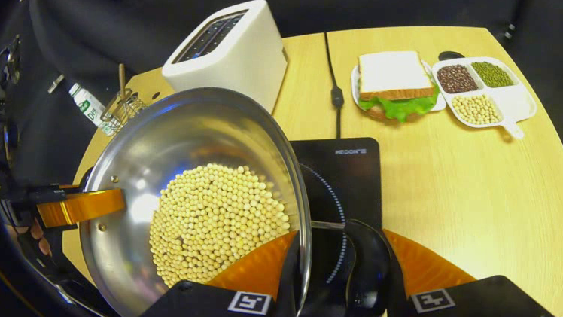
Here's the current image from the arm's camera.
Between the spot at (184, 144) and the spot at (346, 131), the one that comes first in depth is the spot at (184, 144).
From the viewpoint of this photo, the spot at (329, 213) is 23.4 centimeters away.
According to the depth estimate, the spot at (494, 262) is 16.6 centimeters from the camera.
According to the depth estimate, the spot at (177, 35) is 66.2 centimeters from the camera.
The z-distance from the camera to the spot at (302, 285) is 10.2 centimeters.
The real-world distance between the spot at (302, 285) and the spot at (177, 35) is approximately 84.2 centimeters.
